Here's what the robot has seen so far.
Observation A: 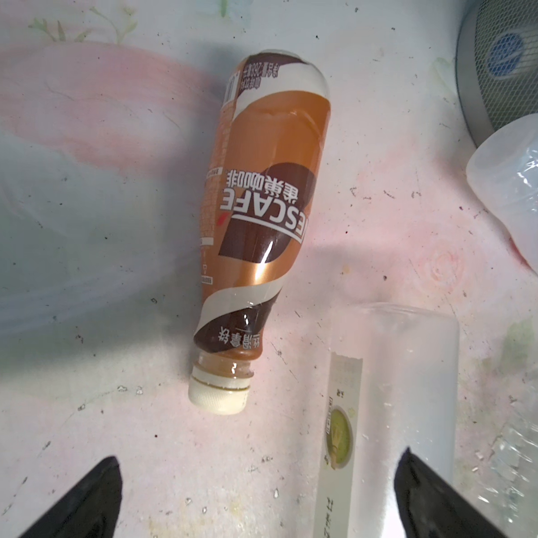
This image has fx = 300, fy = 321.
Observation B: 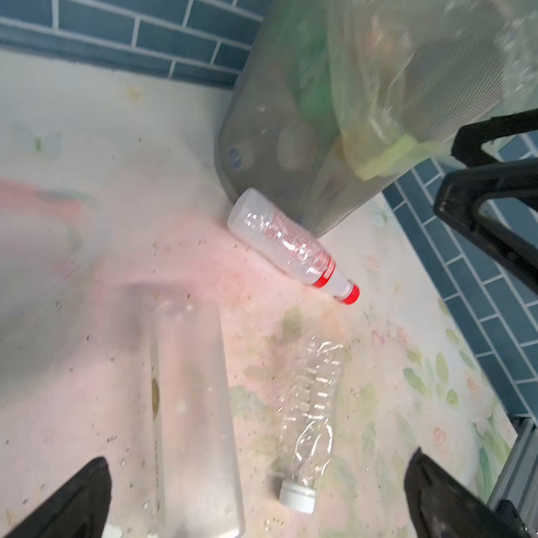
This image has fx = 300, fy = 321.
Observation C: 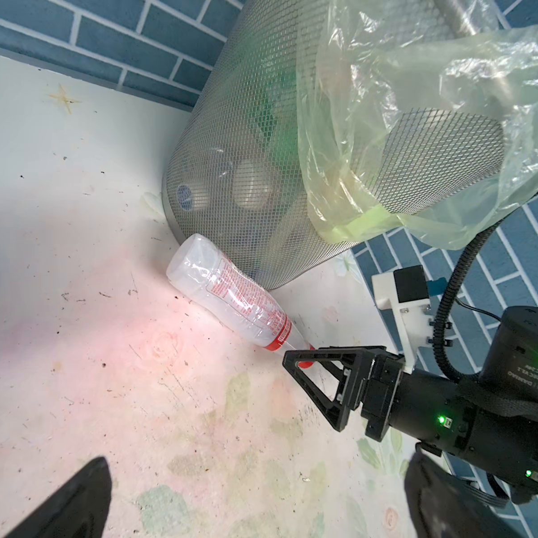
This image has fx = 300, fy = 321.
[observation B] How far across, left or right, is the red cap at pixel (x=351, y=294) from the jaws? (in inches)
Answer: 5.4 inches to the right
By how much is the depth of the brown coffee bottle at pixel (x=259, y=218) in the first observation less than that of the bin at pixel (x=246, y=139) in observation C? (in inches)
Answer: 4.3 inches
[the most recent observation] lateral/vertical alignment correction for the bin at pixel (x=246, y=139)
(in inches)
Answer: 0.2 inches to the left, 3.2 inches up
